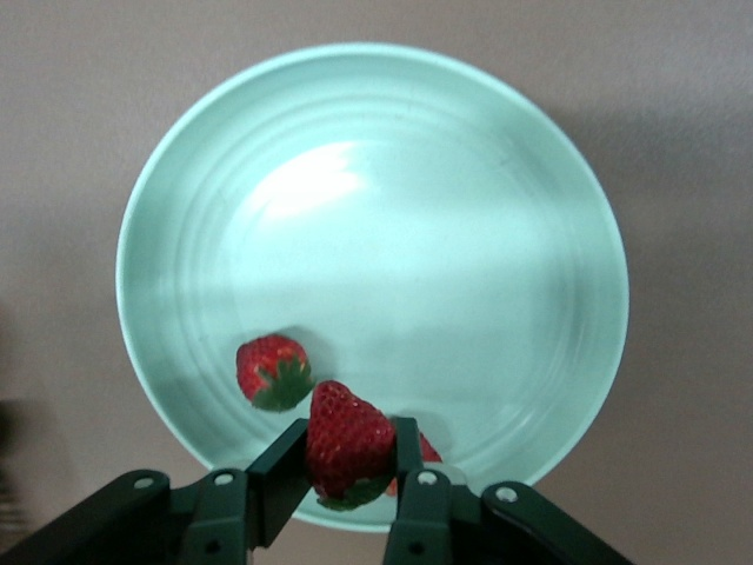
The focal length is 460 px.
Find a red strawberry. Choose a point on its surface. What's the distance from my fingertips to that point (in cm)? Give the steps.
Where the fingertips would meet: pixel (351, 459), depth ≈ 16.4 cm
Red strawberry: pixel (275, 379), depth ≈ 18.3 cm
Forward = object depth - fingertip depth = 18.3 - 16.4 = 1.9 cm
Right of the fingertips ≈ -3.2 cm
Down from the fingertips ≈ -2.5 cm
Straight-line distance = sqrt(forward^2 + right^2 + down^2) = sqrt(1.9^2 + (-3.2)^2 + (-2.5)^2) = 4.5 cm
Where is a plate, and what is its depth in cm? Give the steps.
Position in the image: (367, 200)
Edges: (119, 240), (627, 285)
Span in pixels = sqrt((627 - 119)^2 + (285 - 240)^2) = 510 px
Real span ≈ 19.1 cm
Depth = focal length * real span / span in pixels = 460 * 19.1 / 510 = 17.2 cm
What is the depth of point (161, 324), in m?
0.20
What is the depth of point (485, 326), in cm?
19.4
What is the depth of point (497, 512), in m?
0.10
